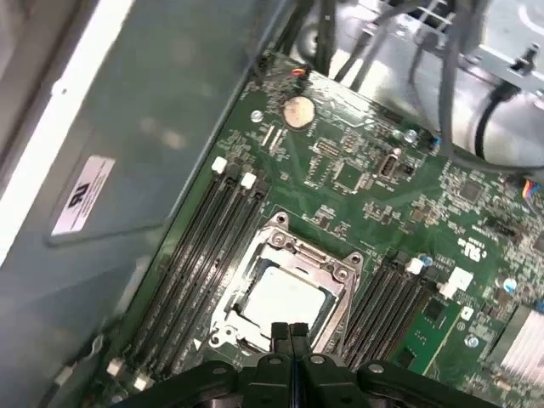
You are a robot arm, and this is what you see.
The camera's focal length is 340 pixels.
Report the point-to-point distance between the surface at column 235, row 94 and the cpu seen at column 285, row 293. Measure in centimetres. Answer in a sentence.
They're about 13 cm apart.
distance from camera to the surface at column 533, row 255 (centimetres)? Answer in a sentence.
It's roughly 22 cm from the lens.
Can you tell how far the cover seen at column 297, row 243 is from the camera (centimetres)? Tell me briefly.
Estimated at 22 cm.
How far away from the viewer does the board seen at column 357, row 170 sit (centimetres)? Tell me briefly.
About 22 cm from the camera.
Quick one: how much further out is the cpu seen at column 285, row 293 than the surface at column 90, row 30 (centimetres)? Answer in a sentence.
It's 14 cm deeper.
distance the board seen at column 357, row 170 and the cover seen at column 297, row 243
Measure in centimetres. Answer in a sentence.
The distance is about 6 cm.
